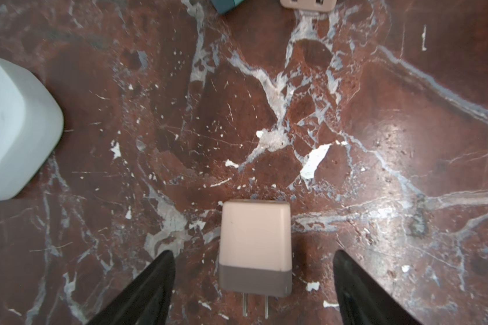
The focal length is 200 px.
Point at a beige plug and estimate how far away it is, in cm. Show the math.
Location: (256, 242)
Edges: (218, 259), (291, 259)
Apparent size = 291 - 218 = 73 px
Physical size: about 4.1 cm
Depth = focal length * physical size / apparent size = 200 * 4.1 / 73 = 11.2 cm
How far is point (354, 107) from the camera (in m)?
0.132
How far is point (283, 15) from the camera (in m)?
0.150
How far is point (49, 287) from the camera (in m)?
0.158
